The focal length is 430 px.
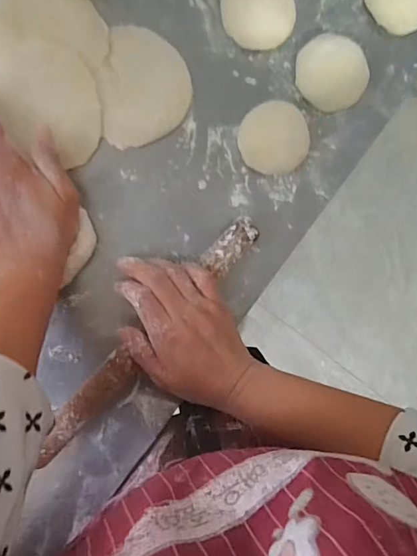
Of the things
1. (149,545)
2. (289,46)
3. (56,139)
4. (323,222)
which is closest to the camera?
(149,545)

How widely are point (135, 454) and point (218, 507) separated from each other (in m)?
0.234

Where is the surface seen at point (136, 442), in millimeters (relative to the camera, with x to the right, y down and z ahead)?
(-69, 158, 423)

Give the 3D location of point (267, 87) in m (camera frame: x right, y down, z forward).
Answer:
(0.058, -0.187, 0.418)

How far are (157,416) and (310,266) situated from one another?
0.947m

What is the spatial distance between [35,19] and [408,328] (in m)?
1.285

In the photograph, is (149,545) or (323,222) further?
(323,222)

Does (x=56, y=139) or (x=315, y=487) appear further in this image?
(x=56, y=139)

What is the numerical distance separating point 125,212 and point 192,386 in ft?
0.555

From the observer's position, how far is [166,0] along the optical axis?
399 millimetres

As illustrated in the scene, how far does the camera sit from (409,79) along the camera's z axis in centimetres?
43.6

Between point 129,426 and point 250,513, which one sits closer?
point 250,513

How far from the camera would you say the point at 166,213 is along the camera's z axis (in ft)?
1.350

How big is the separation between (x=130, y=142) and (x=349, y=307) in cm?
106.9

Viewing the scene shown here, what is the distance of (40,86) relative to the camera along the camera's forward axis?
1.228ft

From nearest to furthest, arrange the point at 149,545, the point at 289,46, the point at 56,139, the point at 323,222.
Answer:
1. the point at 149,545
2. the point at 56,139
3. the point at 289,46
4. the point at 323,222

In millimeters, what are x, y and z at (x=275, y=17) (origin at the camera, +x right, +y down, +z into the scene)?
(60, -235, 383)

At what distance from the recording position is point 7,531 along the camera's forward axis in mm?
234

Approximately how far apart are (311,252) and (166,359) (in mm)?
992

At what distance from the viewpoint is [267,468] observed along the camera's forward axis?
0.219 meters

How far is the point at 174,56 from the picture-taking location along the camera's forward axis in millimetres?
399

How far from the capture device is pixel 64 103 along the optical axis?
377mm

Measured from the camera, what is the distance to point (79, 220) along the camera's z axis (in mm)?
382
